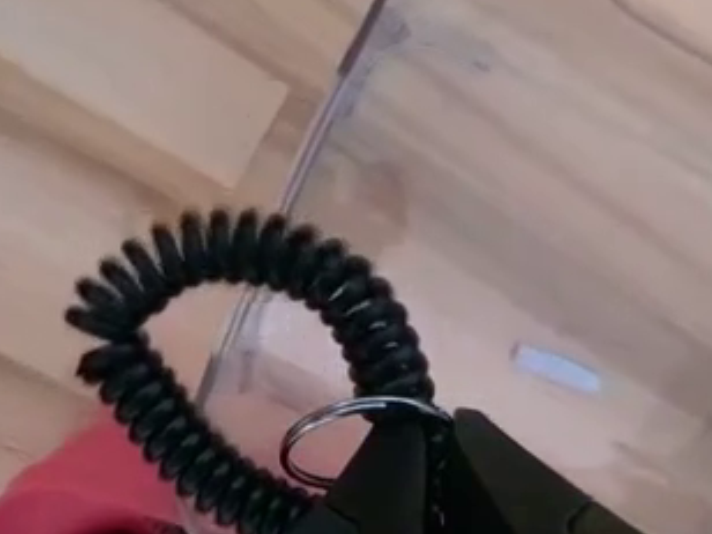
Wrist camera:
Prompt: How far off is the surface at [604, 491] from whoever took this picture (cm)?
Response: about 31.2cm

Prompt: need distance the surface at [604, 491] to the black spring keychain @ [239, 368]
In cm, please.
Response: about 16.4cm

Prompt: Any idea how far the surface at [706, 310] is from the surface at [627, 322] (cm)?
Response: about 3.5cm

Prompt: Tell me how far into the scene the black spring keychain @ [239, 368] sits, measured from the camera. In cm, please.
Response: about 28.4cm

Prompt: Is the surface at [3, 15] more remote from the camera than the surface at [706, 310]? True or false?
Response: false

